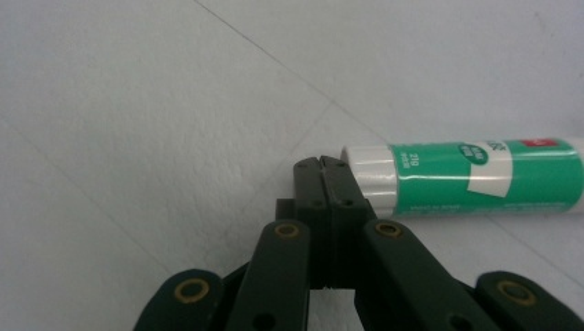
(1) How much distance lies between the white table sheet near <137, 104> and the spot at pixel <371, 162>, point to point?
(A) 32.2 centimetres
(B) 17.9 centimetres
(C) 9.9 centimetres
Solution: C
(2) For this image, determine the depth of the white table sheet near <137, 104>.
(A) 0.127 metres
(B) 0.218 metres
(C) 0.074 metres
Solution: A
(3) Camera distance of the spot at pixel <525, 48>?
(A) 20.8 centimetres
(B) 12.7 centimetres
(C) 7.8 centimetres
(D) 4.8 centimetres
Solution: B
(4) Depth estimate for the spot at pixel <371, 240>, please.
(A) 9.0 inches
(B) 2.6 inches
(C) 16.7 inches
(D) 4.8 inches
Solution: B
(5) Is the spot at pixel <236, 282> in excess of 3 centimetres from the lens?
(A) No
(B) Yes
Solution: B
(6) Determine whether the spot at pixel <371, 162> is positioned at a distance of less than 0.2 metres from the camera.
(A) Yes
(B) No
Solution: A
